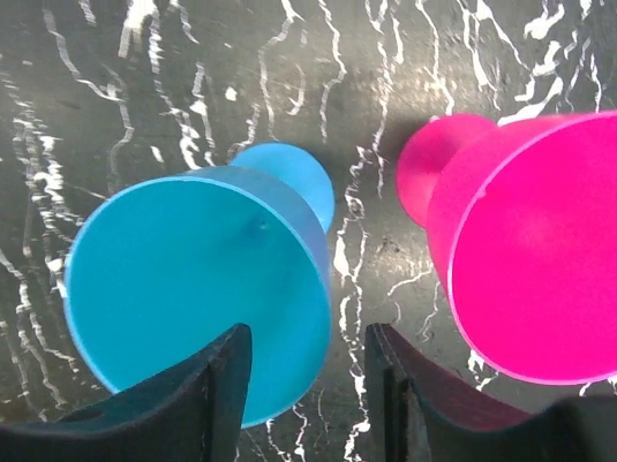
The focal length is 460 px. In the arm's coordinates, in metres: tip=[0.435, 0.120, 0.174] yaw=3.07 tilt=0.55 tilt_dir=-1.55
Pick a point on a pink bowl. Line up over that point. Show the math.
Pink bowl: at (561, 219)
Spot straight below the gripper: (309, 326)
Offset right in the image ~ 0.104 m
Offset up in the image ~ 0.027 m
Image right, in the arm's axes = (cos(yaw), sin(yaw)) = (cos(3.07), sin(3.07)) = (-0.997, 0.072)
Image up, in the arm's axes = (-sin(yaw), cos(yaw)) = (-0.072, -0.997)
Move = offset right * image right + offset up * image up = 0.104 * (-0.997, 0.072) + 0.027 * (-0.072, -0.997) = (-0.106, -0.019) m
Goal = tip + move = (0.435, 0.120) + (-0.106, -0.019) = (0.329, 0.101) m
Length of the move = sqrt((-0.106)**2 + (-0.019)**2) = 0.108 m
Lined up before the move (within 0.02 m)? 0.108 >= 0.02, so no
